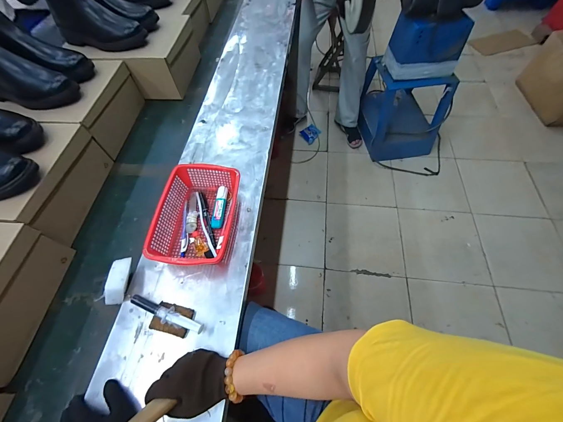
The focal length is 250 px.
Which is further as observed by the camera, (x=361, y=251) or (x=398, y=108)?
(x=398, y=108)

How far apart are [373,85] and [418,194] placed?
3.196ft

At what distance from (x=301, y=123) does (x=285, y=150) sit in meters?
0.285

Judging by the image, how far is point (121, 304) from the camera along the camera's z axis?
18.71 inches

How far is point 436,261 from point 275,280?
0.823 m

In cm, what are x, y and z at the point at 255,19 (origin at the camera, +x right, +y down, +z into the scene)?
(-11.1, -83.5, 108.3)

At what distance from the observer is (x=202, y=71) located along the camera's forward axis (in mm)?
873

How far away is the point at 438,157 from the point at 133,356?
180.2cm

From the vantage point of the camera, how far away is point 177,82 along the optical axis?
2.533 feet

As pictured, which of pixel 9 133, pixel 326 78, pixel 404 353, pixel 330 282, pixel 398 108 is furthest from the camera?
pixel 326 78

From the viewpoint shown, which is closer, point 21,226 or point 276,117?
point 21,226

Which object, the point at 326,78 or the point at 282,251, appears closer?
the point at 282,251

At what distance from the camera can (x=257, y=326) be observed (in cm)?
48.1

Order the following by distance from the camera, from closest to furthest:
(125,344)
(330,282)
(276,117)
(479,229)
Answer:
(125,344) < (276,117) < (330,282) < (479,229)

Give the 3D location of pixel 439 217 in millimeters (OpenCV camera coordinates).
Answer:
(889, 39, 1399)

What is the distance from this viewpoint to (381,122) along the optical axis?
1500mm

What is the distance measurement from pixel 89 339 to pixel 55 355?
0.205 feet

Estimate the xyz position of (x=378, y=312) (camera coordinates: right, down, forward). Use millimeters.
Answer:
(456, 480, 1175)

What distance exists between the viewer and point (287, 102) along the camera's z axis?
1.624 metres

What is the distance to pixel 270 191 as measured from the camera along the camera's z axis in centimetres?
149.1

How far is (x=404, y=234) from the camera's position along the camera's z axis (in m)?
1.350

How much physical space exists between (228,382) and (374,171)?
1.480 m

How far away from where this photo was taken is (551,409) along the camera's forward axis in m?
0.111
